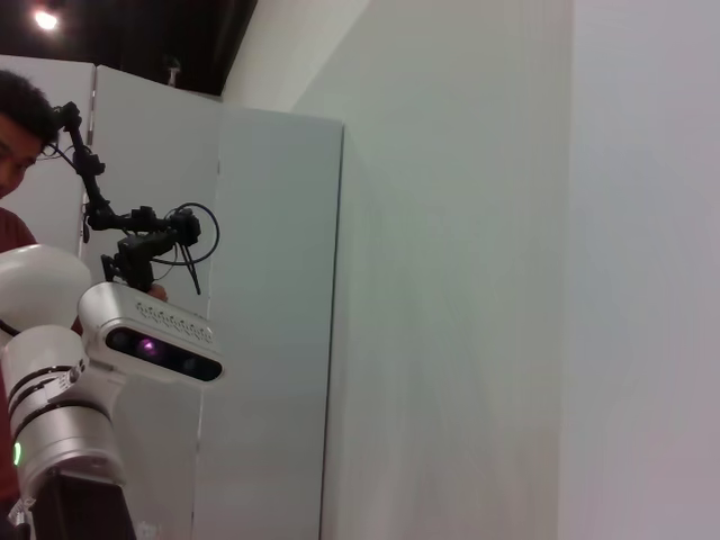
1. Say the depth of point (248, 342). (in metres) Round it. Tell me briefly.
Maybe 2.0 meters.
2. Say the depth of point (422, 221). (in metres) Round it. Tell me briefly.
Estimated at 1.5 meters.
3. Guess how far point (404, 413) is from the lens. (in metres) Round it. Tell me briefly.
Somewhere near 1.5 meters.
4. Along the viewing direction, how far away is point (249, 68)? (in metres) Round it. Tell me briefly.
Roughly 3.7 meters.
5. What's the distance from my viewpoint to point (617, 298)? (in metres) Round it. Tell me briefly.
It's about 0.7 meters away.
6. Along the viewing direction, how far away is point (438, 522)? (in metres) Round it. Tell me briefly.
1.4 meters from the camera.
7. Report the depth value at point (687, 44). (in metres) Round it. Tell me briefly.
Looks like 0.6 meters.
